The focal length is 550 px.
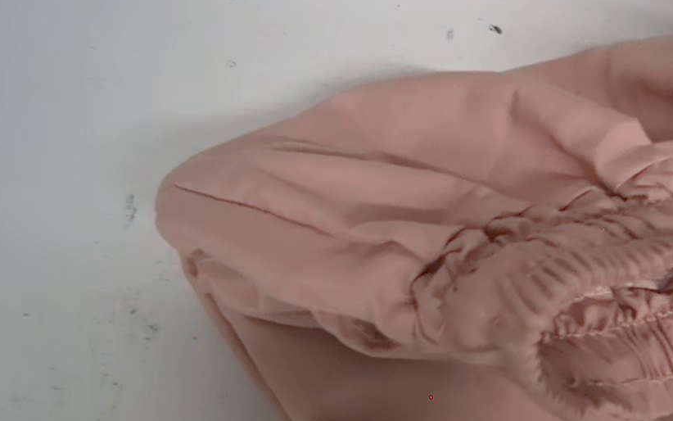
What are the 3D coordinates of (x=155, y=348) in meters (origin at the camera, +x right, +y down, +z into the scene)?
(-0.060, 0.045, 0.200)

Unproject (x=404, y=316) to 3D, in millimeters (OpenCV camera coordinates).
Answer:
(20, 28, 155)

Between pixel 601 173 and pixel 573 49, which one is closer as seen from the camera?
pixel 601 173

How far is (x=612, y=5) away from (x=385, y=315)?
0.22m

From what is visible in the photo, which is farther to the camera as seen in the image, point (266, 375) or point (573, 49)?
point (573, 49)

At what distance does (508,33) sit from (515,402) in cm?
16.7

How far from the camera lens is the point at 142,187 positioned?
0.741 feet

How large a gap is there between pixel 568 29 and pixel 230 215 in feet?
0.63

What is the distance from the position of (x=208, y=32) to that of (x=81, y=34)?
4.9cm

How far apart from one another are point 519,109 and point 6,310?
0.19 m

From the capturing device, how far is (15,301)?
0.21m

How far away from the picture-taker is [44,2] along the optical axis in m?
0.26

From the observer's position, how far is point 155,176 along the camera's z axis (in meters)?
0.23

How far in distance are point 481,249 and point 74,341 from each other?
0.457 ft

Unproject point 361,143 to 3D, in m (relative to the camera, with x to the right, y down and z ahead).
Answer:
(0.012, -0.023, 0.217)

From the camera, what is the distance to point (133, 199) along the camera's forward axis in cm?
22.4

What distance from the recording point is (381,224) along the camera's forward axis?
0.17 metres

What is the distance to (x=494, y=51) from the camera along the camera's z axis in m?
0.26

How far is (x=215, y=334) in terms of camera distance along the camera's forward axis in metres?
0.20

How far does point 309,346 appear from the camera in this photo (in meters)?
0.20
